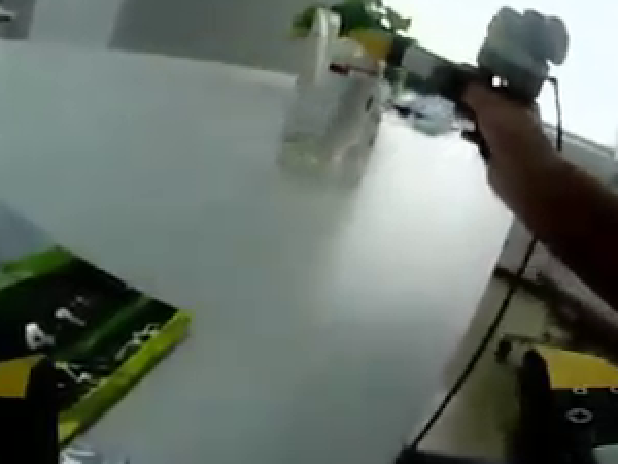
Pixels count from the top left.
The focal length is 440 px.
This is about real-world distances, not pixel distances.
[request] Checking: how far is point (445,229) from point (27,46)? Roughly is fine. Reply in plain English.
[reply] That's roughly 967 millimetres.
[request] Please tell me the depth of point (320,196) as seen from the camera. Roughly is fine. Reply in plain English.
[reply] It's roughly 443 millimetres from the lens.
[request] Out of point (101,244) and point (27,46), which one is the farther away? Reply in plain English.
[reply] Point (27,46) is the more distant one.
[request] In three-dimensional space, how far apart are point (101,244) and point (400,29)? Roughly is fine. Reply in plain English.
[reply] Around 1114 millimetres.
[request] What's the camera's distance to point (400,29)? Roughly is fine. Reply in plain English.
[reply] Maybe 1119 millimetres.
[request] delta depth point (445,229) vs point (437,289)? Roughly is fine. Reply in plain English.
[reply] Something like 141 millimetres.
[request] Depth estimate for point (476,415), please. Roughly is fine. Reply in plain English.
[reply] The depth is 1308 millimetres.
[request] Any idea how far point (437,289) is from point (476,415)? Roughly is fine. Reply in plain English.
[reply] About 1234 millimetres, straight-line.
